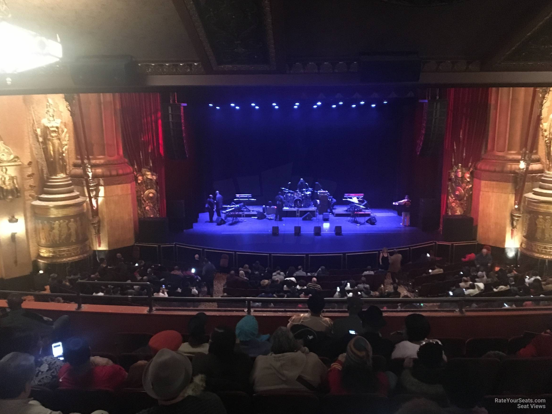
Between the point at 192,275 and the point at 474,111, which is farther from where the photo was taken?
the point at 474,111

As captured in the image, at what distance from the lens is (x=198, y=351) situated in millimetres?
3315

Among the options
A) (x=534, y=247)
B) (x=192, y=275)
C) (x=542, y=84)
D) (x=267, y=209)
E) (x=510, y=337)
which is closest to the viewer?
(x=510, y=337)

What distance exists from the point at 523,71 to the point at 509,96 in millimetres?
7505

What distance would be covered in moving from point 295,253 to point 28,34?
8328 millimetres

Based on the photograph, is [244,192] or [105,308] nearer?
[105,308]

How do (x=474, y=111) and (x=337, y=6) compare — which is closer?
(x=337, y=6)

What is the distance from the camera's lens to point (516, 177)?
1166cm

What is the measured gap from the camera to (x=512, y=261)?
11.8m

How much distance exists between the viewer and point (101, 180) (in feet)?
39.2

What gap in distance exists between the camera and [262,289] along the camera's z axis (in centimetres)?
769

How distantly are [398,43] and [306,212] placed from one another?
10405 mm

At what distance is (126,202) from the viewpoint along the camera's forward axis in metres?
12.8

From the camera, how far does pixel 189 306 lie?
654 centimetres

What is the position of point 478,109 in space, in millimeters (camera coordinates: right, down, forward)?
(5988, -2870, 12452)

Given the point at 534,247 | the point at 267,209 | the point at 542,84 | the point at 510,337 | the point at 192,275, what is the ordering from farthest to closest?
the point at 267,209, the point at 534,247, the point at 192,275, the point at 542,84, the point at 510,337

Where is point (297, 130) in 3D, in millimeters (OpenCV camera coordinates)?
(919, -3215, 17701)

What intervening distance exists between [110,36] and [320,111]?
508 inches

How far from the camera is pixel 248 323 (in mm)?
3529

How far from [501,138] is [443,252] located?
3.63 m

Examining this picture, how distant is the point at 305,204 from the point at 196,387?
518 inches

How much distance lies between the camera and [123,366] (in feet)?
12.1

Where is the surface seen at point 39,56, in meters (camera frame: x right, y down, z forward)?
(-2.18, -1.39, 3.87)
